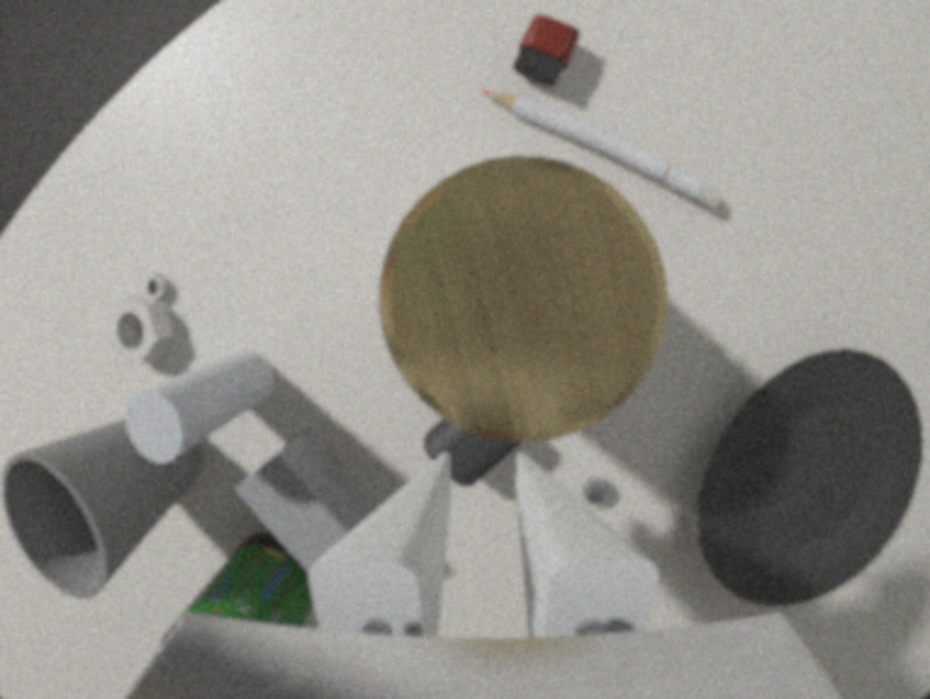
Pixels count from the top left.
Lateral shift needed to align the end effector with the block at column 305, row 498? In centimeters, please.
8.0 cm left, approximately.
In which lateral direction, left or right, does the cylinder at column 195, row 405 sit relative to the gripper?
I'm going with left.
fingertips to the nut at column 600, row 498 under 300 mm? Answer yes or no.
Yes
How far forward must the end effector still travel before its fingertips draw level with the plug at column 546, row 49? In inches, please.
Roughly 2.7 in.
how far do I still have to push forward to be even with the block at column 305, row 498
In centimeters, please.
Roughly 4.8 cm ahead of the tips.
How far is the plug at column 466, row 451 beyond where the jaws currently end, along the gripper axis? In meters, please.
0.056 m.
